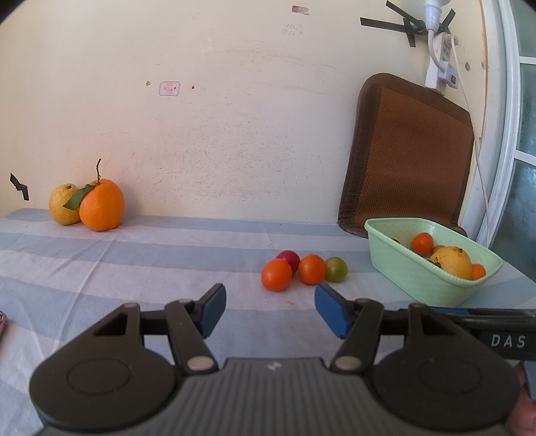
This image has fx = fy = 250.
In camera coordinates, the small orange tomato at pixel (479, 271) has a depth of 23 cm.
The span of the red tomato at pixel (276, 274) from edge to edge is 3 cm.
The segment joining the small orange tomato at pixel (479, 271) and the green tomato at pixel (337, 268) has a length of 19 cm.
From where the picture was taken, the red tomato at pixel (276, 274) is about 23 cm away.
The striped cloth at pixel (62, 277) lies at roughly 19 cm from the camera.
